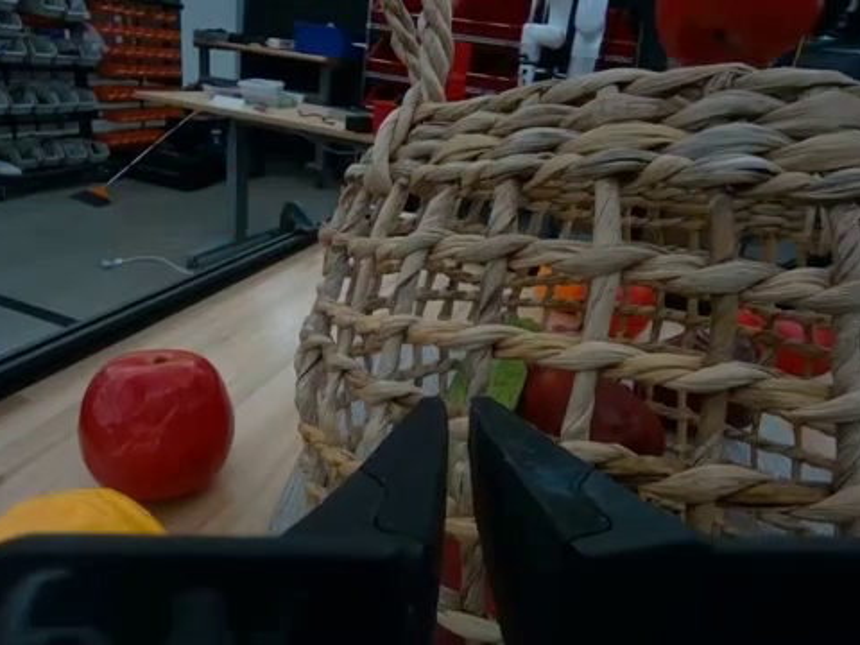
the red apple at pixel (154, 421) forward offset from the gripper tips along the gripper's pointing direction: 16.5 cm
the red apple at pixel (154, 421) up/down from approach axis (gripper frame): Down by 9.1 cm
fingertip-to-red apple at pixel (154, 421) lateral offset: Left by 14.3 cm
